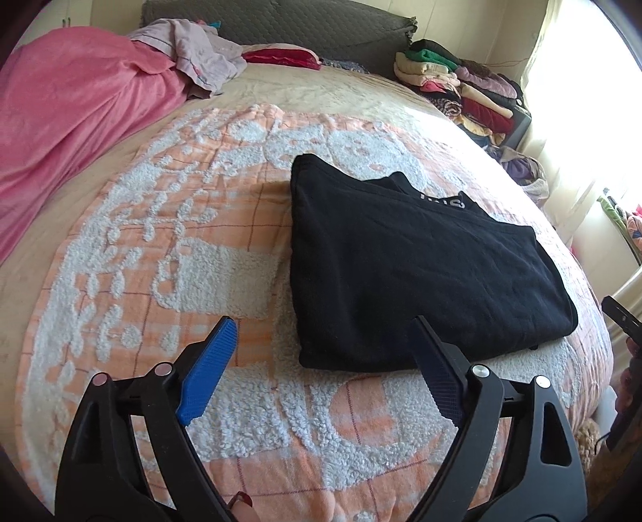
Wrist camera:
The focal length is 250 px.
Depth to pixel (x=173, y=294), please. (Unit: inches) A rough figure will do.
It's about 7 in away.
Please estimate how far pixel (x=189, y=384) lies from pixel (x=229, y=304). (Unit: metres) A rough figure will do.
I'd say 0.12 m.
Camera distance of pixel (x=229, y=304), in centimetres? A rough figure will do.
It's 18 cm away.
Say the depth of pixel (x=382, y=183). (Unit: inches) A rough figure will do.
I'd say 12 in.
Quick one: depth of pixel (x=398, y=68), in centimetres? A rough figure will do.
About 141 cm.
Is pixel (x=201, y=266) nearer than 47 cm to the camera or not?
Yep.
